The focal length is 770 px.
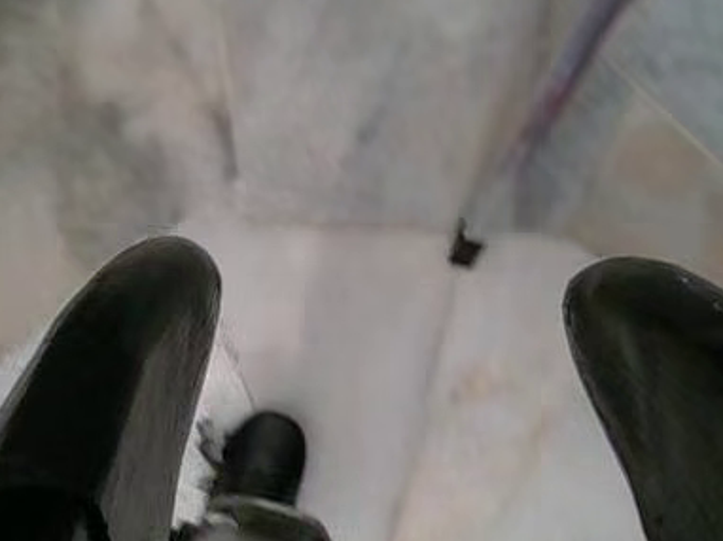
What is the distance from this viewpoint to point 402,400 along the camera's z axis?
614 millimetres

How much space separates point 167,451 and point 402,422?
0.551 metres

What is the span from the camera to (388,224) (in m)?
0.619

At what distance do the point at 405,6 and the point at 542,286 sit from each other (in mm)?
251

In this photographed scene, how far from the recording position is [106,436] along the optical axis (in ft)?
0.196

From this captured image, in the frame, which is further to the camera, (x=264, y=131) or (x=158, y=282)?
(x=264, y=131)

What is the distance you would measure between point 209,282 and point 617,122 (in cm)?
60.3

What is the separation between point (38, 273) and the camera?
1.938 feet

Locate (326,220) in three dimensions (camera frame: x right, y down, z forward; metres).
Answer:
(-0.028, -0.040, 0.615)

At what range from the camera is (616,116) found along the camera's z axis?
640 mm

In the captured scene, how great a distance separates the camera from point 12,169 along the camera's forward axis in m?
0.593

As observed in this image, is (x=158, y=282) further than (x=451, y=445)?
No

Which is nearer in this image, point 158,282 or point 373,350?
point 158,282

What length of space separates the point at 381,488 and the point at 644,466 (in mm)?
547

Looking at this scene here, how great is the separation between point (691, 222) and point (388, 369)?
0.276 metres

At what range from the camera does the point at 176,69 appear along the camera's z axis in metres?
0.610

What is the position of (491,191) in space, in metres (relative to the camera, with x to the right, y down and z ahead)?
(0.103, -0.063, 0.623)

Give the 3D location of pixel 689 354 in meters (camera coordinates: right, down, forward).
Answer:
(0.032, 0.008, 0.077)

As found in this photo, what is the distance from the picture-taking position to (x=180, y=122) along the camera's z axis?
1.996ft

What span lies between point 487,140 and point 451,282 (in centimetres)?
11.8

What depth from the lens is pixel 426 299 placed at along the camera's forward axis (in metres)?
0.619
